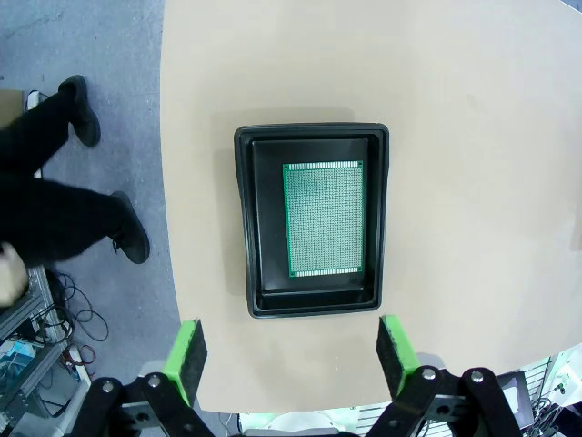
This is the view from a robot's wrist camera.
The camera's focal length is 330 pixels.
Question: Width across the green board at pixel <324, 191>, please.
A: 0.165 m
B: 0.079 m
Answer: B

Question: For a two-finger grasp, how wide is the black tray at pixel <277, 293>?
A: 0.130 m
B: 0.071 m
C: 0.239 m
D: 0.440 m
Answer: A

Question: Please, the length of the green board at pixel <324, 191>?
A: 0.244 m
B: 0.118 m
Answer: B

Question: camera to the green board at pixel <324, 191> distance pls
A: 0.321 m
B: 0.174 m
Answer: A

